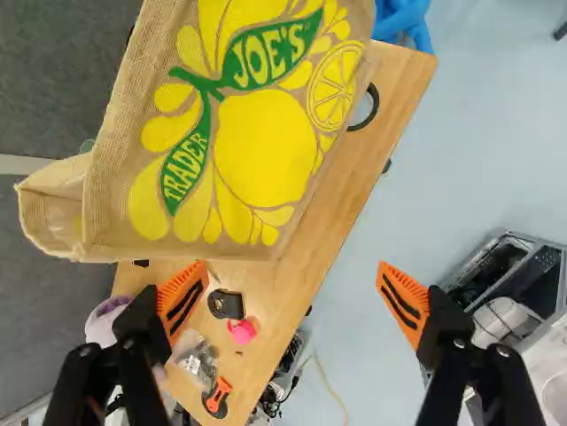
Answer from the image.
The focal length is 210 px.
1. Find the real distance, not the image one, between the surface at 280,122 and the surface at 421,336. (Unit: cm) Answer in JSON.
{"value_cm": 30.1}
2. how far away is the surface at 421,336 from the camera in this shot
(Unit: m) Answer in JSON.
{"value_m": 0.119}
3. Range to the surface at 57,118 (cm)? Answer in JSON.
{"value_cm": 44.9}
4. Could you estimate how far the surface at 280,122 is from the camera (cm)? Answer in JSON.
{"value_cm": 31.4}
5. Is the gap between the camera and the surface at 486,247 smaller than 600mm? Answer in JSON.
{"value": false}
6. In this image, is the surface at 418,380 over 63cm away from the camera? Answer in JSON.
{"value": true}
